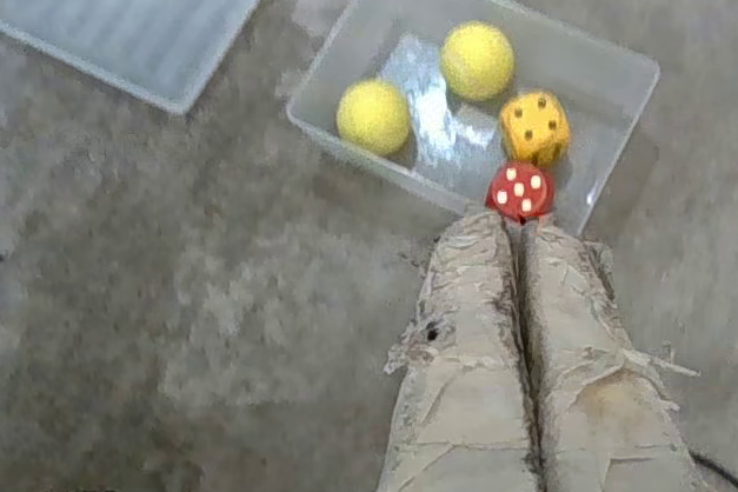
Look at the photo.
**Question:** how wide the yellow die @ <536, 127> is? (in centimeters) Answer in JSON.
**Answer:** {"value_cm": 5.5}

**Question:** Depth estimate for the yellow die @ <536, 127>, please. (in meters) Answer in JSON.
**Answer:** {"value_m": 0.635}

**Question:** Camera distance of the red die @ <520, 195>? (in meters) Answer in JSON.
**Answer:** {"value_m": 0.620}

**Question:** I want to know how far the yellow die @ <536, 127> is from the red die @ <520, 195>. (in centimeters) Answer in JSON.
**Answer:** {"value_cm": 6.2}

